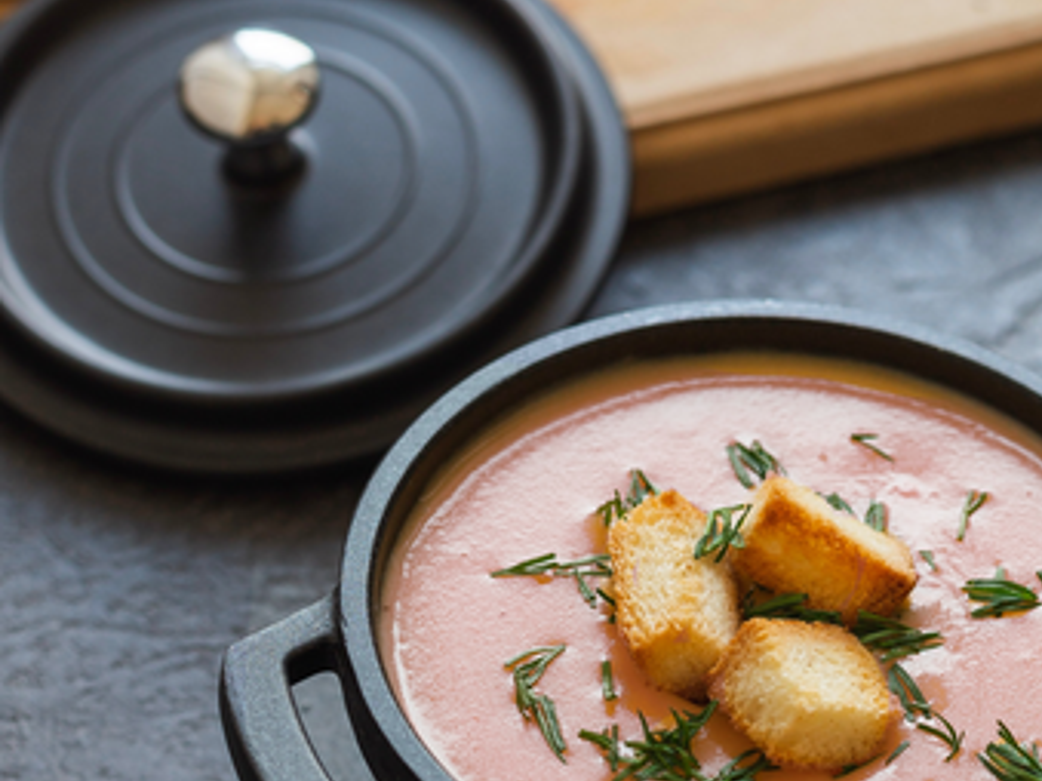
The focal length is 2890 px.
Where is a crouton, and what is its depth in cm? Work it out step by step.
Position in the image: (671, 594)
Opposite edges: (650, 499), (696, 699)
Apparent span = √((696 − 650)² + (699 − 499)²) = 205 px
True span ≈ 2.7 cm
Distance = focal length × true span / apparent span = 2890 × 2.7 / 205 = 38.1 cm
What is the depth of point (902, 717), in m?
0.380
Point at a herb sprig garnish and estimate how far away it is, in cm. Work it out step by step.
Position in the image: (656, 751)
Opposite edges: (603, 761), (702, 730)
Apparent span = √((702 − 603)² + (761 − 730)²) = 104 px
True span ≈ 1.3 cm
Distance = focal length × true span / apparent span = 2890 × 1.3 / 104 = 36.1 cm
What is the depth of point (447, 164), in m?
0.496
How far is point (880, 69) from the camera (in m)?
0.536
